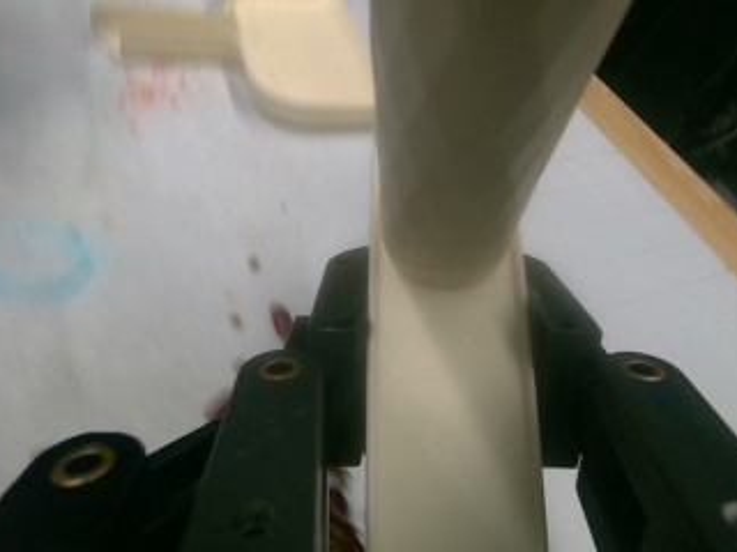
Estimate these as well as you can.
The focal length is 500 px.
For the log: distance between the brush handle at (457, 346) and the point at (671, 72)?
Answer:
Approximately 152.6 cm.
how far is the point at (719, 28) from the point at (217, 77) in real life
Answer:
Approximately 141.1 cm.
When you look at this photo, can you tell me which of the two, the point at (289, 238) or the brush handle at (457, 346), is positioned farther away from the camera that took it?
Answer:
The point at (289, 238).
